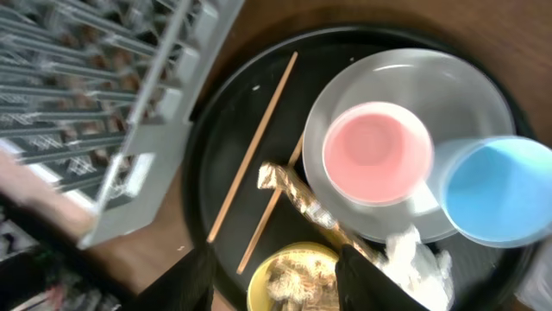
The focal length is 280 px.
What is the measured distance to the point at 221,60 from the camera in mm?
317

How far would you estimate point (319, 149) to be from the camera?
30.0cm

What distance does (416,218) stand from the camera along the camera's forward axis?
0.288m

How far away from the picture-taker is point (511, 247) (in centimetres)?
27.0

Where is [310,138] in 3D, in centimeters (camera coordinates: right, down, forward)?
(3.9, -1.6, 29.4)

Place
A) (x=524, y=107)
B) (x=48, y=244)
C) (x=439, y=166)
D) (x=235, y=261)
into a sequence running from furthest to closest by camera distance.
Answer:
1. (x=48, y=244)
2. (x=235, y=261)
3. (x=524, y=107)
4. (x=439, y=166)

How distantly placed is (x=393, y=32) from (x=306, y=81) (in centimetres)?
9.3

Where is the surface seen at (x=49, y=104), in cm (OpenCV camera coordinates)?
(-28.8, -6.5, 35.7)

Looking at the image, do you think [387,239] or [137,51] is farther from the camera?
[137,51]

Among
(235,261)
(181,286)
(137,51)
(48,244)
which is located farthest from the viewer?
(48,244)

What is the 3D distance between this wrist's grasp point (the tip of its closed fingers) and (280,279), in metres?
0.247

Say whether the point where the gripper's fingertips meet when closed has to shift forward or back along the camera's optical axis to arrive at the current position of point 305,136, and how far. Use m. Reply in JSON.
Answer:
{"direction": "forward", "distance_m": 0.193}

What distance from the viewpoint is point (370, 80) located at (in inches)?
10.96

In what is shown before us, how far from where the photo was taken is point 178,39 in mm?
242

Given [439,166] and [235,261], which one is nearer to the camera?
[439,166]

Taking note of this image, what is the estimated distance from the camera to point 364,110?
0.207 metres

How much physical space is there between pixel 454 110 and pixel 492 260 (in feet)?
0.515

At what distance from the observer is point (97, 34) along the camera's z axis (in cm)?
34.1

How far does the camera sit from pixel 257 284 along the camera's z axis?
30.5 centimetres

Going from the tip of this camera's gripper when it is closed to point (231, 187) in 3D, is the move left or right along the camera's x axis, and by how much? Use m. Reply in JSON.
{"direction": "left", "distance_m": 0.049}

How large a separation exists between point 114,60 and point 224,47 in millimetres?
144

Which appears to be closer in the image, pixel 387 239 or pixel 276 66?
pixel 387 239

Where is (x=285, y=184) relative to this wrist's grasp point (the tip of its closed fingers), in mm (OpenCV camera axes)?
(12, -4, 193)

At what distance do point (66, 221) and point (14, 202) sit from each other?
0.324 ft

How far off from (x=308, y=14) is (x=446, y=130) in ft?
0.595

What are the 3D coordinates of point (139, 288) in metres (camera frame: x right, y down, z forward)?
(-0.189, 0.188, 0.391)

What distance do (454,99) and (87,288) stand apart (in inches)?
19.80
